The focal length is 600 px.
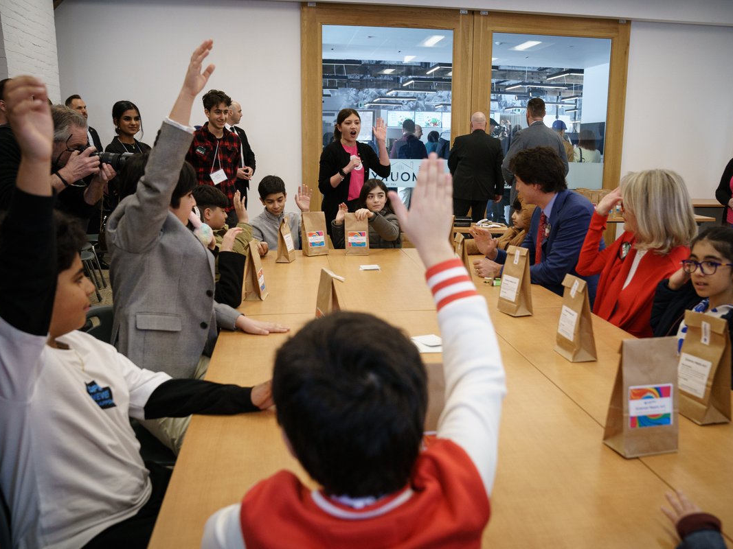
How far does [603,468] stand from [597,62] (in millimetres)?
6785

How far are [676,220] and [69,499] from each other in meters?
2.19

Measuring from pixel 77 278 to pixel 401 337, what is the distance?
0.84m

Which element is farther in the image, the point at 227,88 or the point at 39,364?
the point at 227,88

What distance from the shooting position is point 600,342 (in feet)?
6.53

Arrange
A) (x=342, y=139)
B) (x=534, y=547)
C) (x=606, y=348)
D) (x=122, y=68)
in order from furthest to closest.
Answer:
(x=122, y=68) → (x=342, y=139) → (x=606, y=348) → (x=534, y=547)

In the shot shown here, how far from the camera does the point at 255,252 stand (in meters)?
2.46

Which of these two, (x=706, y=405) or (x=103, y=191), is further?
(x=103, y=191)

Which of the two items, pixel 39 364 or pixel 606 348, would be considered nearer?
pixel 39 364

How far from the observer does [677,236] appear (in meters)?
2.29

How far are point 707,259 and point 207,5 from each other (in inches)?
225

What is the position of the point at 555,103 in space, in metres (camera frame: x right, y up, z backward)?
(2.26, 2.05, -7.14)

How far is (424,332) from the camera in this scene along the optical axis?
6.80ft

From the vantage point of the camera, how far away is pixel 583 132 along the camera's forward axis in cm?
713

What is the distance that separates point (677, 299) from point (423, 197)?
5.12 ft

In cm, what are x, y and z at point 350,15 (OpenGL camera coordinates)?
(-16, 272, -629)

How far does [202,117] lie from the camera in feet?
20.6

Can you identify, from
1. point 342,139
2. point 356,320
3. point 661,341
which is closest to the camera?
point 356,320

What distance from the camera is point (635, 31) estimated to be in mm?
6859

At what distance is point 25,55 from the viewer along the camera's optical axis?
4811mm

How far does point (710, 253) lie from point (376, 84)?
5469 mm

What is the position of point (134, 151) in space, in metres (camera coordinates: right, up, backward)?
(-1.88, 1.00, -4.92)

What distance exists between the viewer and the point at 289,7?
622 centimetres
